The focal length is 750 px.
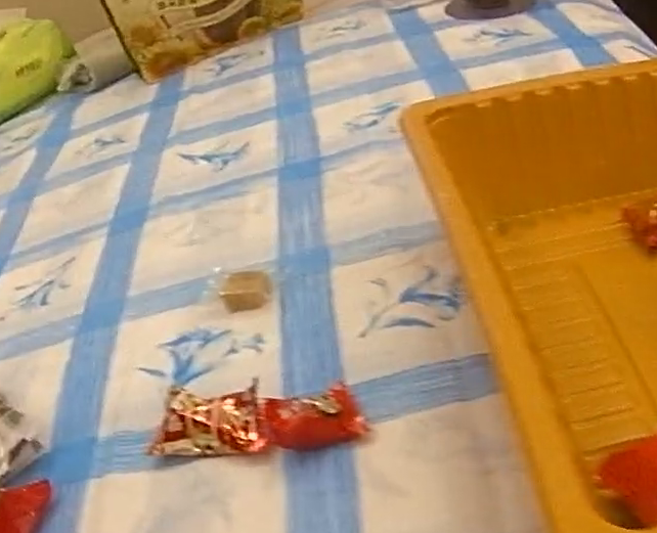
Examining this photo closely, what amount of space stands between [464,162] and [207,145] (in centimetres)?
25.8

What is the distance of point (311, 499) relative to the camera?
0.285 meters

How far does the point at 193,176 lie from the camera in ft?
1.794

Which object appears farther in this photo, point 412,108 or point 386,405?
point 412,108

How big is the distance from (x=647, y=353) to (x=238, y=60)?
55.2 cm

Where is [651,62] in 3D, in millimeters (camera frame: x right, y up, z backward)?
(171, 116, -378)

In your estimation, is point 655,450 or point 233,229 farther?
point 233,229

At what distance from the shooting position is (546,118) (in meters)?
0.382

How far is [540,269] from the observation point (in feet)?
1.191

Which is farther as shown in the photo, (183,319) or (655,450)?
(183,319)

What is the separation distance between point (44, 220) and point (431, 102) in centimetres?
32.9

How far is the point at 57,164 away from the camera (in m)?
0.661

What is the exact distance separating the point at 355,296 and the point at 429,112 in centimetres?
10.0

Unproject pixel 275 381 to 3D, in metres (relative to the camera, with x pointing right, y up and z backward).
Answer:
(-0.024, -0.052, -0.346)

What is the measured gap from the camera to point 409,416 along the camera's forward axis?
307 millimetres

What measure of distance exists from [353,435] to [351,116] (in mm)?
314

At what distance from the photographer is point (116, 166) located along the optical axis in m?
0.610

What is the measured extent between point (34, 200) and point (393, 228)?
1.113ft

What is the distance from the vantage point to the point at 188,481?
1.011 ft

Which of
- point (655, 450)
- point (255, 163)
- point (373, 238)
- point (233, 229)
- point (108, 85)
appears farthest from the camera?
point (108, 85)

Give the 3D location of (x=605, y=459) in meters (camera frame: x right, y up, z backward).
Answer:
(0.098, -0.063, -0.250)

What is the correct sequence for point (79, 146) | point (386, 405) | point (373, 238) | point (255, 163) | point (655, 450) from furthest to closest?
point (79, 146) > point (255, 163) > point (373, 238) > point (386, 405) > point (655, 450)

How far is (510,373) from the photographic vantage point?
224mm
